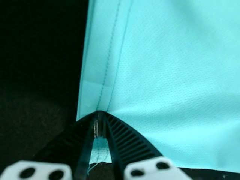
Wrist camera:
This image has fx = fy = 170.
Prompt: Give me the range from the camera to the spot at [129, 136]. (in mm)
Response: 101 mm.

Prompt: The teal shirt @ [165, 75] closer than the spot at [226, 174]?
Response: Yes.

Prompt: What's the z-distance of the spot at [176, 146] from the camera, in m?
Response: 0.155 m.

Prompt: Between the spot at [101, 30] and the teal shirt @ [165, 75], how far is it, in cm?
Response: 5.9 cm.

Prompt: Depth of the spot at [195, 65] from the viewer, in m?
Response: 0.136 m.

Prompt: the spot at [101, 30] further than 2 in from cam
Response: Yes.

